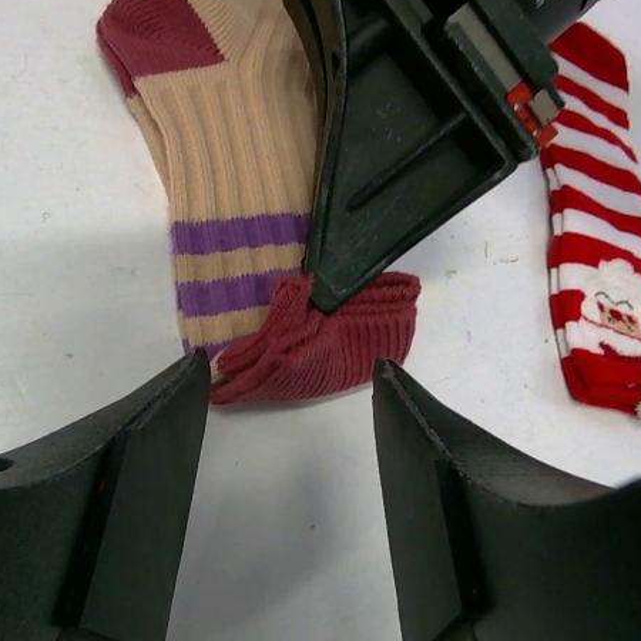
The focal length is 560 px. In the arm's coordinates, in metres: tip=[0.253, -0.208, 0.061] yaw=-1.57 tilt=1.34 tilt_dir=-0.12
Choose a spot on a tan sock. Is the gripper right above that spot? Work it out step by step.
Tan sock: pixel (197, 39)
Where the gripper would land: (243, 396)
Offset right in the image ~ -0.030 m
Offset up in the image ~ 0.139 m
Image right, in the arm's axes = (cos(yaw), sin(yaw)) = (cos(-1.57), sin(-1.57)) = (0.001, -1.000)
Image up, in the arm's axes = (-sin(yaw), cos(yaw)) = (1.000, 0.001)
Move = offset right * image right + offset up * image up = -0.030 * (0.001, -1.000) + 0.139 * (1.000, 0.001) = (0.139, 0.030) m
New position = tip + move = (0.253, -0.208) + (0.139, 0.030) = (0.392, -0.178) m
Distance to move = sqrt(0.139**2 + 0.030**2) = 0.142 m
Lined up (within 0.02 m)? 0.142 >= 0.02, so no
